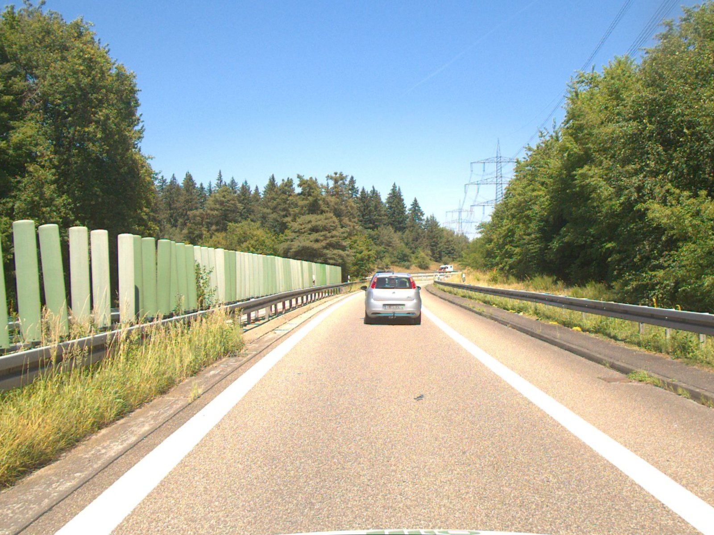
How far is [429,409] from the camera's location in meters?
8.07

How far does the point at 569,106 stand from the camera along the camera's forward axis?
128ft

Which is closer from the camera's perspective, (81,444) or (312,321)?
(81,444)

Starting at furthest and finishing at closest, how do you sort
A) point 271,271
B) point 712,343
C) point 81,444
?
point 271,271 → point 712,343 → point 81,444

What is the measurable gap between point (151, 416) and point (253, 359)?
188 inches

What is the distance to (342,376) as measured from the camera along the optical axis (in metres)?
10.4

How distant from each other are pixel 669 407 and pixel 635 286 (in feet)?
55.1

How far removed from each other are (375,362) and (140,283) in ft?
13.0

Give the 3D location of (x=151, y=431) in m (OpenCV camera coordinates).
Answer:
(-1.88, 1.44, 6.70)

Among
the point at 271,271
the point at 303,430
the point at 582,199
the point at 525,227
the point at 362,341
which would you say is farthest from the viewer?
the point at 525,227

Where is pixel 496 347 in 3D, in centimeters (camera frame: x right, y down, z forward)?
(289, 158, 1481)

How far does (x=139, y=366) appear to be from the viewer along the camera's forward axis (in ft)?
28.0

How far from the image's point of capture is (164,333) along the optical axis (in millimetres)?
10112

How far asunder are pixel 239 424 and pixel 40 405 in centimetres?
183

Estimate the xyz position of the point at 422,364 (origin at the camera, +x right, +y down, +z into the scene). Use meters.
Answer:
(1.08, 1.52, 11.77)

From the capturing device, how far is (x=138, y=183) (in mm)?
37437

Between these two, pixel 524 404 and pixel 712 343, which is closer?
pixel 524 404

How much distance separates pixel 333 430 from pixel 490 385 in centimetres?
334

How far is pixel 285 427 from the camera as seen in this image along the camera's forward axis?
7.00m

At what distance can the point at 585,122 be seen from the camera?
119 ft

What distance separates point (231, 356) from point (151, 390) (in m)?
4.47

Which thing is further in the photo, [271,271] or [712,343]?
[271,271]

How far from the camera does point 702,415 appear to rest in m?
7.74
